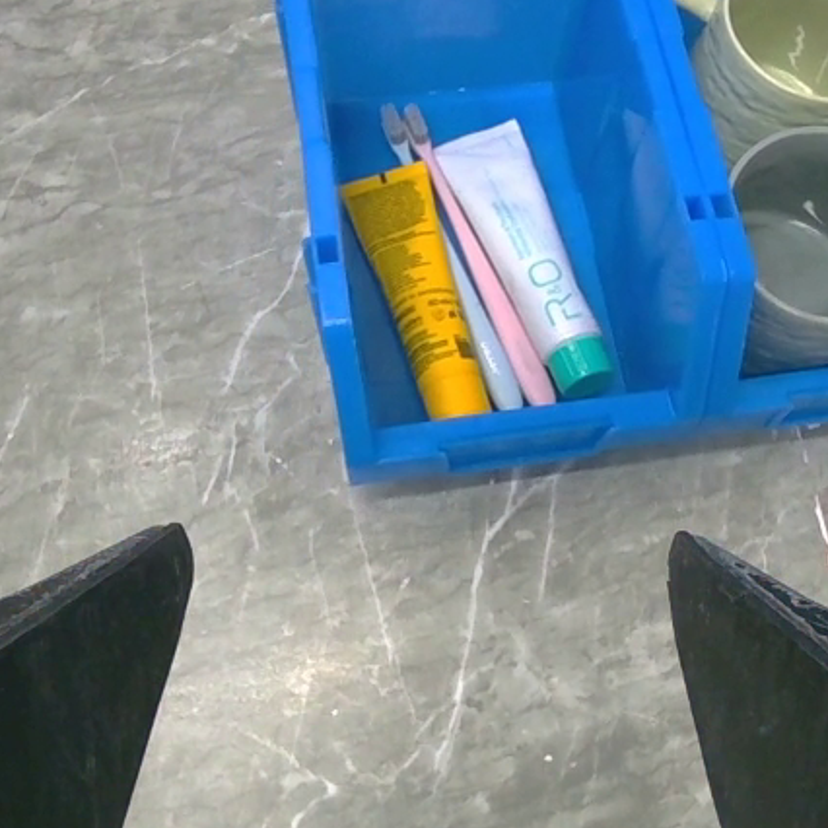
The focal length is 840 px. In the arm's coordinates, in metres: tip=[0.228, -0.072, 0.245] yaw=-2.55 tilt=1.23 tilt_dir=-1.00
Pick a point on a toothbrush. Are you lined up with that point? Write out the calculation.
Toothbrush: pixel (494, 358)
Spot straight below the gripper: (405, 670)
Offset right in the picture ≈ 0.036 m
Offset up in the picture ≈ 0.145 m
Picture right, in the arm's axes = (cos(yaw), sin(yaw)) = (cos(-2.55), sin(-2.55)) = (-0.830, -0.558)
Picture up, in the arm's axes = (-sin(yaw), cos(yaw)) = (0.558, -0.830)
Move = offset right × picture right + offset up × picture up = 0.036 × (-0.830, -0.558) + 0.145 × (0.558, -0.830) = (0.051, -0.140) m
Goal = tip + move = (0.228, -0.072) + (0.051, -0.140) = (0.279, -0.212) m
Distance to move = √(0.051² + (-0.140)²) = 0.149 m
Lined up (within 0.02 m)? 0.149 ≥ 0.02, so no
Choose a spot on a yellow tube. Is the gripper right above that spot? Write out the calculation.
Yellow tube: pixel (391, 201)
Spot straight below the gripper: (405, 670)
Offset right in the picture ≈ -0.016 m
Offset up in the picture ≈ 0.227 m
Picture right, in the arm's axes = (cos(yaw), sin(yaw)) = (cos(-2.55), sin(-2.55)) = (-0.830, -0.558)
Picture up, in the arm's axes = (-sin(yaw), cos(yaw)) = (0.558, -0.830)
Move = offset right × picture right + offset up × picture up = -0.016 × (-0.830, -0.558) + 0.227 × (0.558, -0.830) = (0.140, -0.179) m
Goal = tip + move = (0.228, -0.072) + (0.140, -0.179) = (0.368, -0.251) m
Distance to move = √(0.140² + (-0.179)²) = 0.227 m
Lined up (within 0.02 m)? 0.227 ≥ 0.02, so no
